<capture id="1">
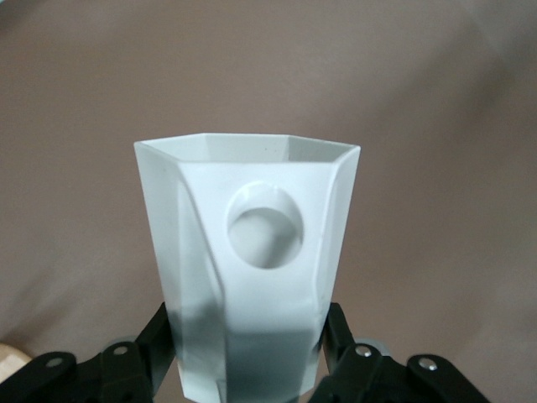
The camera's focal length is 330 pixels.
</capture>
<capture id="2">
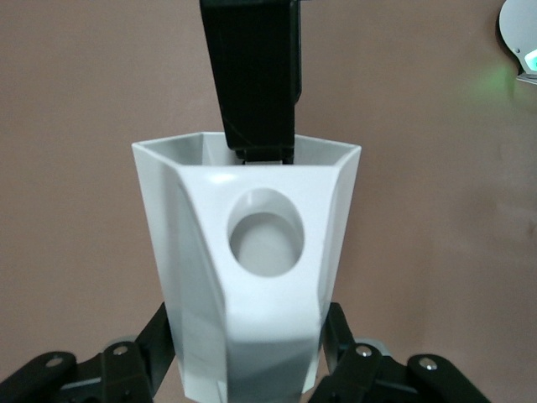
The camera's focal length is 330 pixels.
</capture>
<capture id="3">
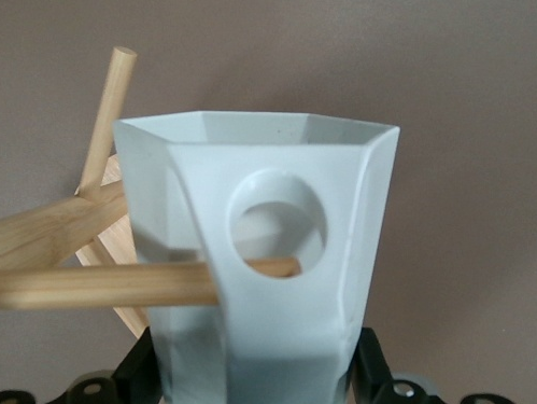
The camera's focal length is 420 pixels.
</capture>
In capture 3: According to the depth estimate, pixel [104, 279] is 95 mm from the camera.
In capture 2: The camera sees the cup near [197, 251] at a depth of 100 mm.
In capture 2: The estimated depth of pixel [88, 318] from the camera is 456 mm.
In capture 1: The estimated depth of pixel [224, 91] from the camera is 481 mm.
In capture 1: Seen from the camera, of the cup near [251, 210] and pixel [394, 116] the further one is pixel [394, 116].
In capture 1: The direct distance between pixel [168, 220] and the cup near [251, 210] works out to 31 mm.
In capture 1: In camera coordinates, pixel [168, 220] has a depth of 121 mm.
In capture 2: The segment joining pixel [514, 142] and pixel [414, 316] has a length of 363 mm.
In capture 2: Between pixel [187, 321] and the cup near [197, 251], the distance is 35 mm.
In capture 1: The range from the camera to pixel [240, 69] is 485 mm.
